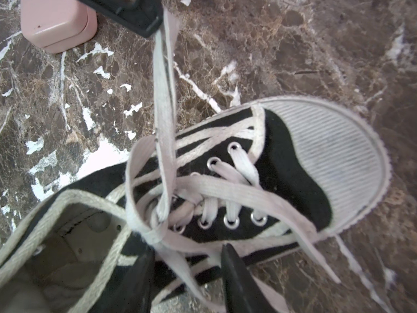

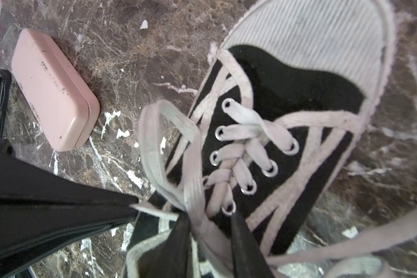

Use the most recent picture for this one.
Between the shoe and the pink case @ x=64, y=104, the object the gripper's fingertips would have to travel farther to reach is the pink case.
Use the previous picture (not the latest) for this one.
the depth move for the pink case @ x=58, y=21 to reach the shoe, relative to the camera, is closer
